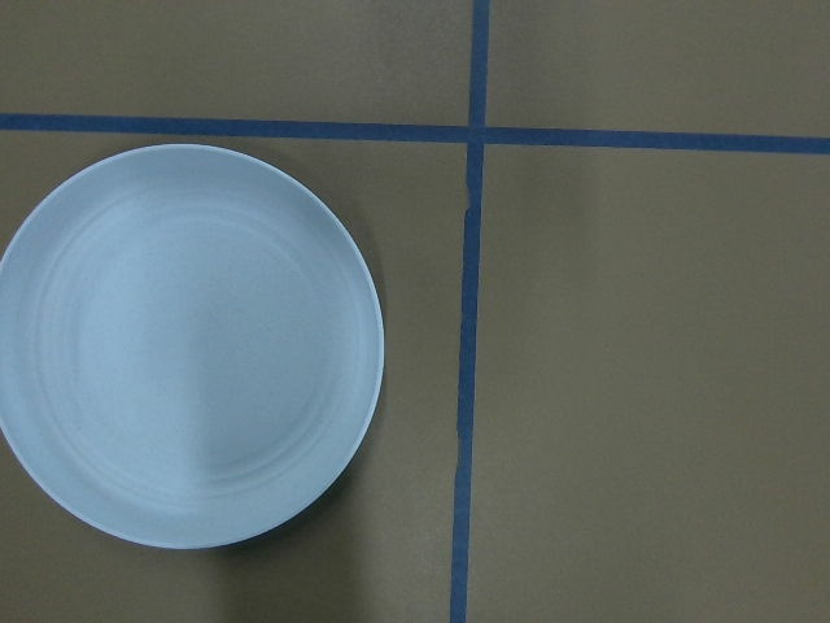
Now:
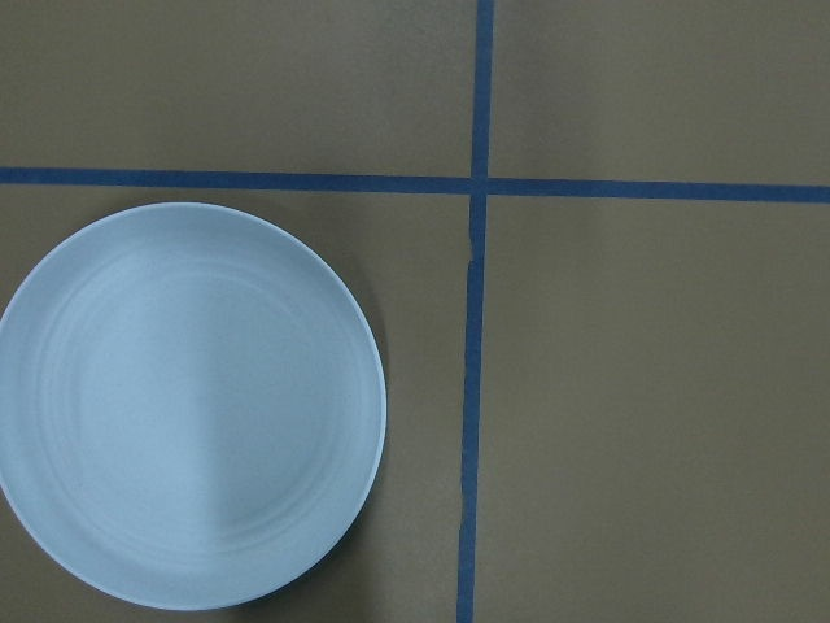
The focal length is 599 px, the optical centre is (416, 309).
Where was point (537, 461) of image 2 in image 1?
[532, 407]
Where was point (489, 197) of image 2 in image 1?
[486, 146]
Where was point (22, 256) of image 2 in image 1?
[22, 202]
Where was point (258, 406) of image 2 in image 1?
[257, 352]
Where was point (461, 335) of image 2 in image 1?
[458, 282]
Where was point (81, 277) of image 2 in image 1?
[81, 220]
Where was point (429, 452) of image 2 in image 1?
[426, 398]
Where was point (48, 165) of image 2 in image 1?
[49, 111]
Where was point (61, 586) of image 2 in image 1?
[59, 531]
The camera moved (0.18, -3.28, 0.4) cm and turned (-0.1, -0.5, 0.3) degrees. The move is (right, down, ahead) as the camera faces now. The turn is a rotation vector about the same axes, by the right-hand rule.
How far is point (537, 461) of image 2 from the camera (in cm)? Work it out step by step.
Match in image 1: (532, 407)
Lens distortion: small
Without the rotation = (532, 407) rotated by (0.1, 0.5, -0.3) degrees = (538, 405)
Parallax in y = 405 - 461 = -56 px
Pixels from centre = 405 - 309 = 96 px
Depth = (focal length * move down - pixels from centre * move ahead) / parallax = (599 * (-3.28) - 96 * 0.4) / (-56) = (-1964.72 - 38.4) / (-56) = -2003.12 / (-56) = 35.8 cm
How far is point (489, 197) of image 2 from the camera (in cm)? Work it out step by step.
Match in image 1: (486, 146)
Lens distortion: small
Without the rotation = (486, 146) rotated by (0.1, 0.5, -0.3) degrees = (490, 144)
Parallax in y = 144 - 197 = -53 px
Pixels from centre = 144 - 309 = -165 px
Depth = (focal length * move down - pixels from centre * move ahead) / parallax = (599 * (-3.28) - (-165) * 0.4) / (-53) = (-1964.72 - (-66)) / (-53) = -1898.72 / (-53) = 35.8 cm
